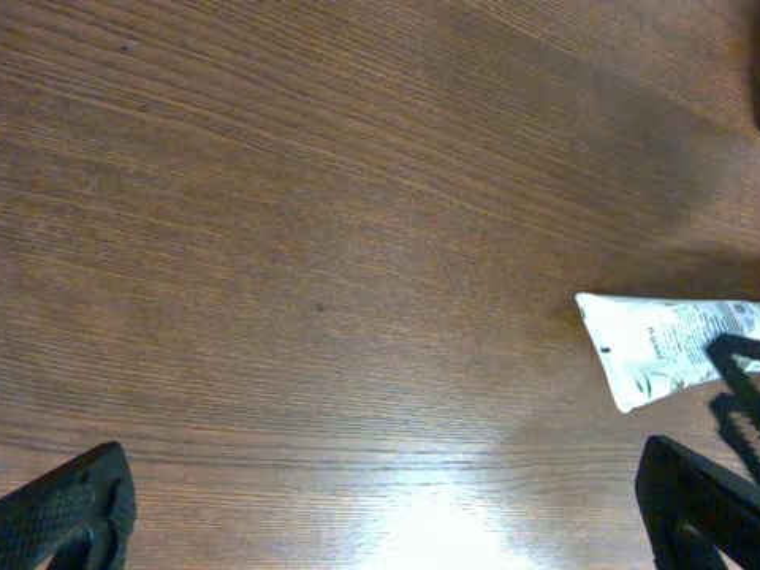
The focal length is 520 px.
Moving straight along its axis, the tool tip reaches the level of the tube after 21 cm.
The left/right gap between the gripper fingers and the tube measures 17 cm right.
